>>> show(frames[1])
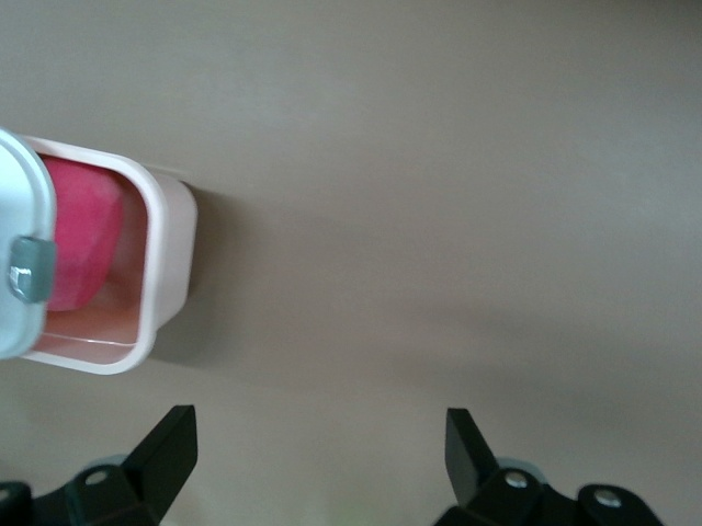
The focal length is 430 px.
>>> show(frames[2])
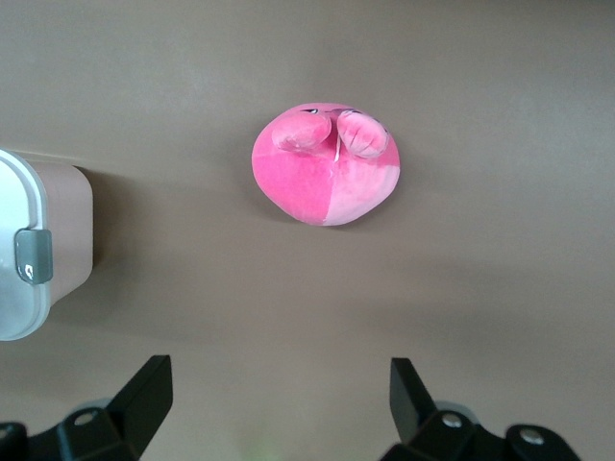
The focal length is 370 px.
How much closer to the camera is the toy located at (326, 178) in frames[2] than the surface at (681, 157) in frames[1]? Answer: 10.1 cm
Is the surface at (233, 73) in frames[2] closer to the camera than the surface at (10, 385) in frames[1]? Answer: yes
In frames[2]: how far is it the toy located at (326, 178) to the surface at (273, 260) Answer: ~21.5 cm
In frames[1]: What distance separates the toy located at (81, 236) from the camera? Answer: ~44.7 cm
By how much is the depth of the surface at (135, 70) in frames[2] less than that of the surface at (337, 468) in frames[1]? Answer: 8.4 cm
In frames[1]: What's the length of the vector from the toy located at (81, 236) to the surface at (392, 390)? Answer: ~42.2 cm
